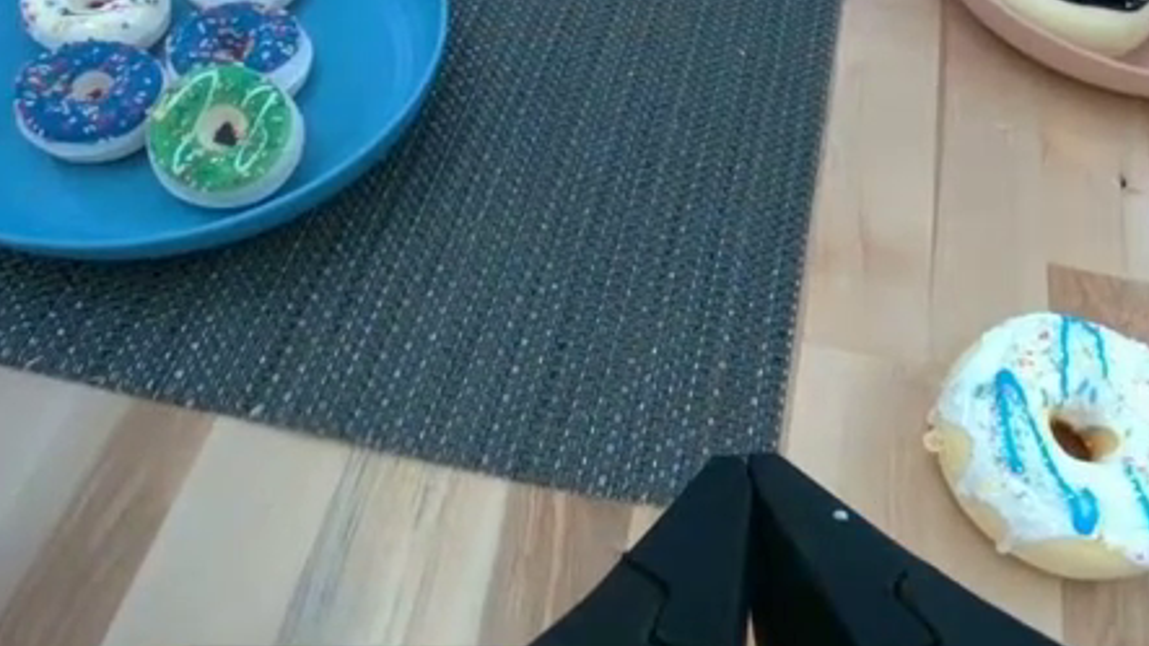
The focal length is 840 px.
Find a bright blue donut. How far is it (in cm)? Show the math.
Location: (89, 118)
Edges: (16, 93), (159, 93)
Size in pixels = 159 - 16 = 143 px
Physical size ≈ 4.5 cm
Depth = focal length × physical size / size in pixels = 840 × 4.5 / 143 = 26.4 cm
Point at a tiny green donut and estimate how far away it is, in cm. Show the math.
Location: (229, 125)
Edges: (149, 136), (302, 136)
Size in pixels = 302 - 149 = 153 px
Physical size ≈ 4.8 cm
Depth = focal length × physical size / size in pixels = 840 × 4.8 / 153 = 26.4 cm
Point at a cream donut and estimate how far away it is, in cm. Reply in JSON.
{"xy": [1116, 514], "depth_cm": 22.5}
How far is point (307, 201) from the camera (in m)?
0.258
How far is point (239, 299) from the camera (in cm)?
26.9
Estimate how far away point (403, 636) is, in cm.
22.3
